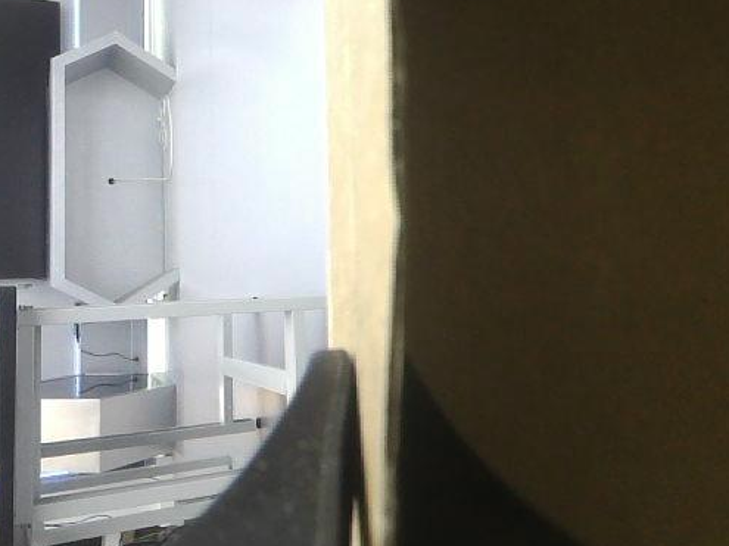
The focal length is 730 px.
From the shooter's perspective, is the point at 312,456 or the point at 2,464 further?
the point at 2,464

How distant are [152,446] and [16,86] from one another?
2.733 meters

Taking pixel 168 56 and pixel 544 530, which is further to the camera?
pixel 168 56

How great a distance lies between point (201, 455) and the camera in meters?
3.571

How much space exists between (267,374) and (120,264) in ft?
7.474

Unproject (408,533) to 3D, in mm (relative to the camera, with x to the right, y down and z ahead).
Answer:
(4, 24, 71)

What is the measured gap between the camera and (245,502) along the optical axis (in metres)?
0.077

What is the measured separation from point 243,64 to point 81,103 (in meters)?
1.909

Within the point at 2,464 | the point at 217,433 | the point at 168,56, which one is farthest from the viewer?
the point at 168,56

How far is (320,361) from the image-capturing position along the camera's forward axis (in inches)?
4.39

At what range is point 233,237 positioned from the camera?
3805 mm

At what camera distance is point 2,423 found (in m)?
2.210

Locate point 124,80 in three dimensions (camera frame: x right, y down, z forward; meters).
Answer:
(-1.704, -1.371, 5.073)

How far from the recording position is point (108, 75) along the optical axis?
502.3 cm

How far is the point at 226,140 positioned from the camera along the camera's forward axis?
12.685 feet

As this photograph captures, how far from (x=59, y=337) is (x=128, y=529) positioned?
2.922m

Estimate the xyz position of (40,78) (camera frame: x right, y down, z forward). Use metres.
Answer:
(-2.176, -1.308, 4.807)

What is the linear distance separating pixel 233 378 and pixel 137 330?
194.8 centimetres

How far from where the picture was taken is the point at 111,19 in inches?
197.12

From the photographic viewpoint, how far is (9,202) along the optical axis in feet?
15.553

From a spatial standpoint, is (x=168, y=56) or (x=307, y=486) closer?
(x=307, y=486)

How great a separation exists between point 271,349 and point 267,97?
3.767 feet

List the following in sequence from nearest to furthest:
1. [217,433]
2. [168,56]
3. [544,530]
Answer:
[544,530], [217,433], [168,56]
